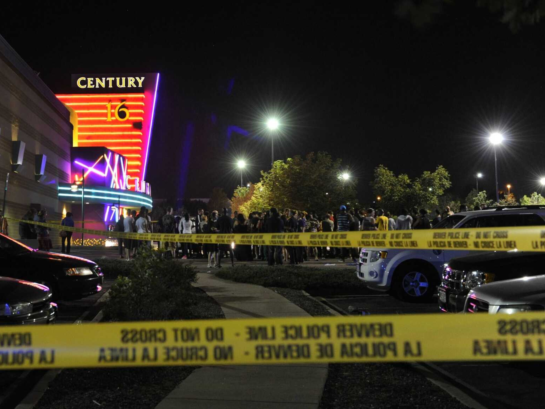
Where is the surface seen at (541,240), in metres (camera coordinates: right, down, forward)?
(1.91, 0.26, 4.23)

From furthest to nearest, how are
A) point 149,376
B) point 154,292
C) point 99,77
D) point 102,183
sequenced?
point 99,77
point 102,183
point 154,292
point 149,376

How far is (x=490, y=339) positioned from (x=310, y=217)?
66.6 ft

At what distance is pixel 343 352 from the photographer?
3135 mm

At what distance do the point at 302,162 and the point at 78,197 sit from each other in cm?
2050

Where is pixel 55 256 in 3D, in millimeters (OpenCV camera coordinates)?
(-3653, 882, 10006)

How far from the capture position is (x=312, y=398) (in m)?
4.89

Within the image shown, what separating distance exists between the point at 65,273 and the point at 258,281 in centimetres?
486

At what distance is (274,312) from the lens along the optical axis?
9.23 meters

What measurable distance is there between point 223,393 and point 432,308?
18.9 feet

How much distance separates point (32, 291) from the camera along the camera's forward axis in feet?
21.2

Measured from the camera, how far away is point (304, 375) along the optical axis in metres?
5.64

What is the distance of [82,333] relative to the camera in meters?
3.31

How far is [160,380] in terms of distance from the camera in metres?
5.59

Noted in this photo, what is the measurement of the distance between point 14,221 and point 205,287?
64.7ft

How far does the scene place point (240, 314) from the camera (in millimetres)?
9025

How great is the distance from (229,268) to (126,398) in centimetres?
1114

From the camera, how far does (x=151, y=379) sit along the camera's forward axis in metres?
5.59

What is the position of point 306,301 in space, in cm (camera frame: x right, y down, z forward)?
(62, 174, 1072)

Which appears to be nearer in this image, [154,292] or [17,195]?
[154,292]

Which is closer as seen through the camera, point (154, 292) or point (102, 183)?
point (154, 292)

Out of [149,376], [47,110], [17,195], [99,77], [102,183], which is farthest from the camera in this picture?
[99,77]

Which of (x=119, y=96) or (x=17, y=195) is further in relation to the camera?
(x=119, y=96)
